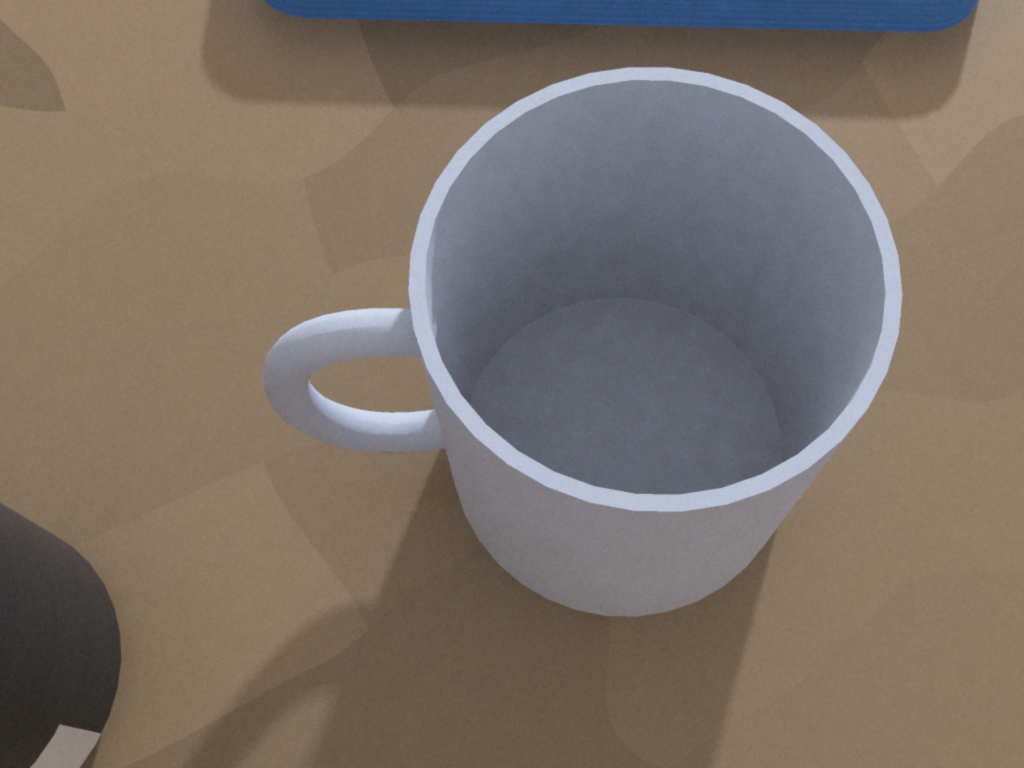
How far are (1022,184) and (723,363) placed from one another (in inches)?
4.18

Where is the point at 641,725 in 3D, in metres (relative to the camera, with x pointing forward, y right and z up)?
(0.292, 0.032, -0.084)

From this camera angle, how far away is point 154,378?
32.8cm

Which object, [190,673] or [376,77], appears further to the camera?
[376,77]

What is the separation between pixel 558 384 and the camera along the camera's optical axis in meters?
0.320

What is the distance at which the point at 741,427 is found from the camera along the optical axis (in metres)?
0.314

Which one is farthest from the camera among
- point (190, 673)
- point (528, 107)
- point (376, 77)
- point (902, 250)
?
point (376, 77)

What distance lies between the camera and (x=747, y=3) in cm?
35.3

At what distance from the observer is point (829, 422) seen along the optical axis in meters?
0.244

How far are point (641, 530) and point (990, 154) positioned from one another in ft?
0.649

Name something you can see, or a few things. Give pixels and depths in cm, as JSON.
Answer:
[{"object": "mug", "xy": [627, 332], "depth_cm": 32.5}]

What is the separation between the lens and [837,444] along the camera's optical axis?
20.7 cm

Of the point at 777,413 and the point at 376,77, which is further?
the point at 376,77

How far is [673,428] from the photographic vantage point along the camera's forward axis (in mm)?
315

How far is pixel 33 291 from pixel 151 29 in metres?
0.093

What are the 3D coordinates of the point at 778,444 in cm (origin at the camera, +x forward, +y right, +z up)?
(31.2, 7.0, -1.6)

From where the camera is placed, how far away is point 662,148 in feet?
0.840

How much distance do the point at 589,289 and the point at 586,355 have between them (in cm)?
1.8
